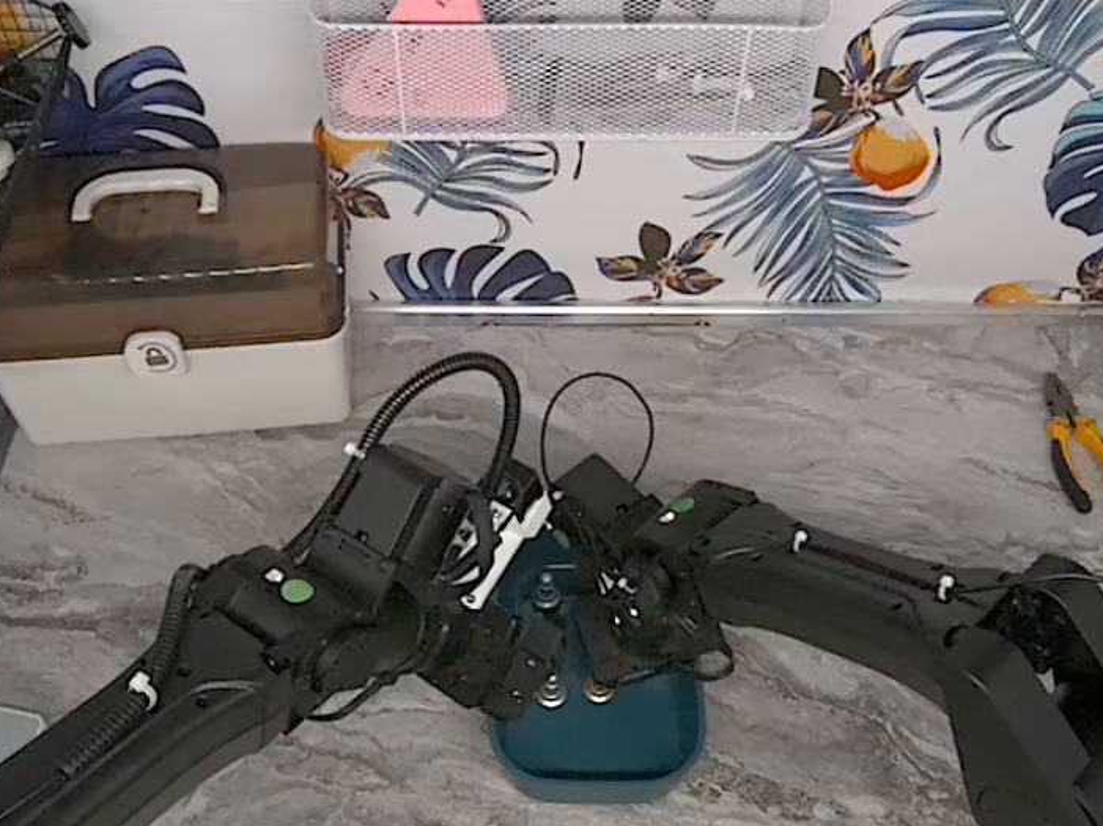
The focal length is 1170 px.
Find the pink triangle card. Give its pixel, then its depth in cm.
(436, 36), 94.2 cm
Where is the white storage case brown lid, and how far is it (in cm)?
(151, 290), 104.1 cm
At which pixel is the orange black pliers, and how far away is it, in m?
(1070, 433), 1.135 m
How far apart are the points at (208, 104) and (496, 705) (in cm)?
65.7
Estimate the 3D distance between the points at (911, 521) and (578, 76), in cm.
49.9
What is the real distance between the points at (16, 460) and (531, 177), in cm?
57.0
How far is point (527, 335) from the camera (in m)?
1.227
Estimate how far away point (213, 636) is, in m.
0.550
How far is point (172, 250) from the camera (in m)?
1.032
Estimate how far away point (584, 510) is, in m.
0.775
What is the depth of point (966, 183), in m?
1.148
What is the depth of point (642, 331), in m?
1.232
